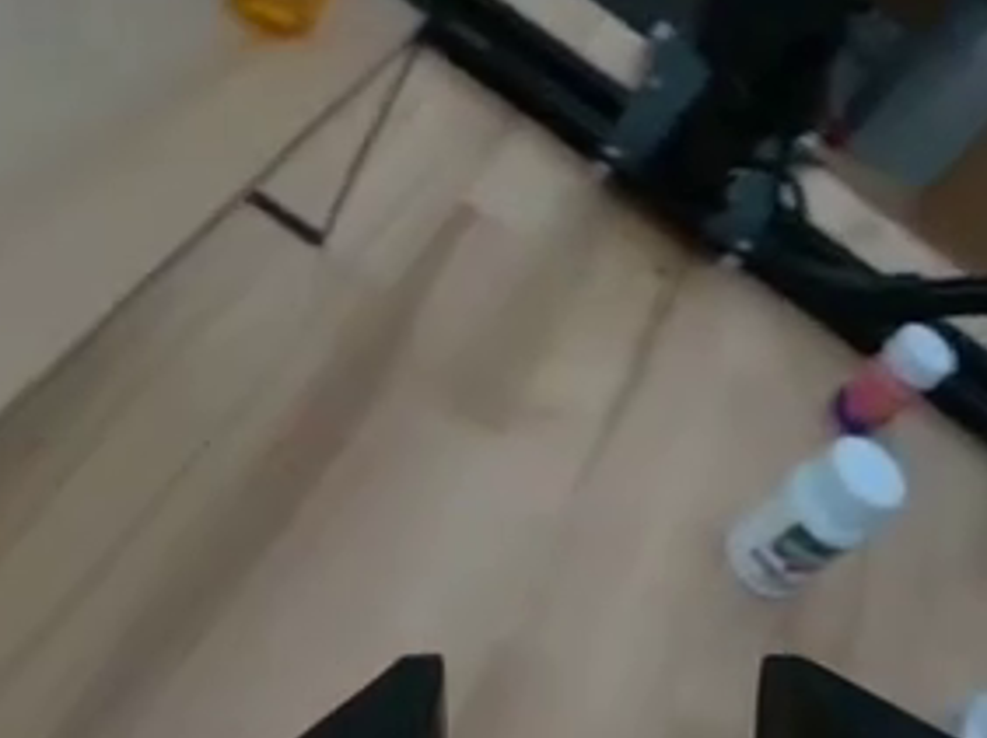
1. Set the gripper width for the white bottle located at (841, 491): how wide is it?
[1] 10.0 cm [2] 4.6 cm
[2]
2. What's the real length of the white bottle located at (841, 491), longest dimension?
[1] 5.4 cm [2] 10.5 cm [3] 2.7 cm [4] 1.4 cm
[2]
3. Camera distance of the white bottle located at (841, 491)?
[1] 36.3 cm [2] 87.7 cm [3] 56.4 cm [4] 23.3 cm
[3]
